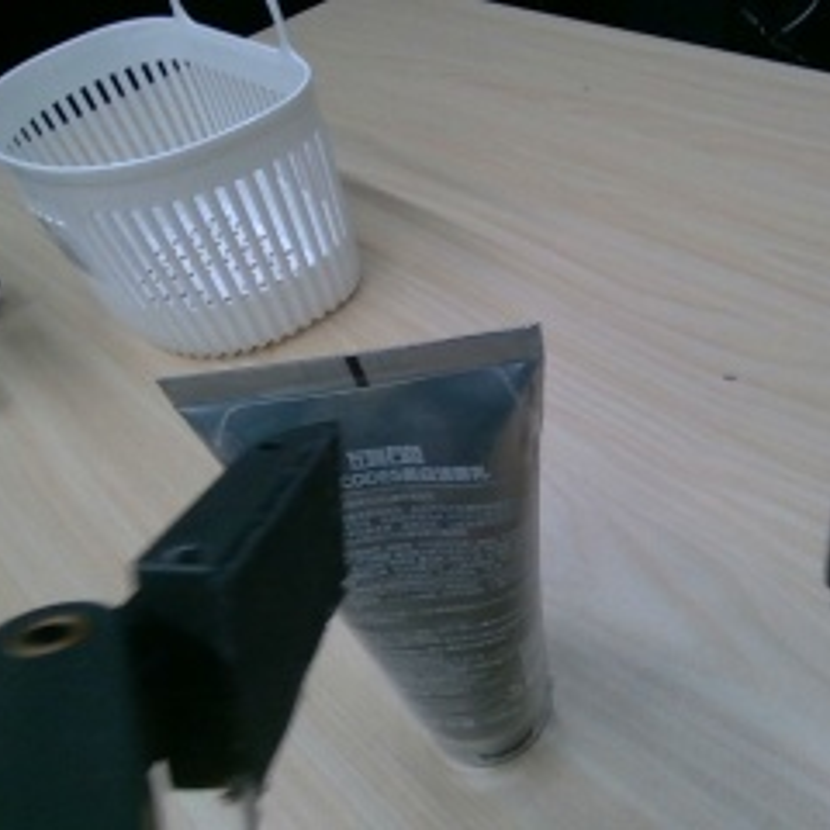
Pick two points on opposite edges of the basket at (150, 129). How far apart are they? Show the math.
Physical span ≈ 12.0 cm
Edges: (60, 246), (319, 116)
Apparent span = √((319 − 60)² + (246 − 116)²) = 290 px
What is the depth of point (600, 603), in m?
0.242
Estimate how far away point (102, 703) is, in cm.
5.4
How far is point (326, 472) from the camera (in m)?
0.091
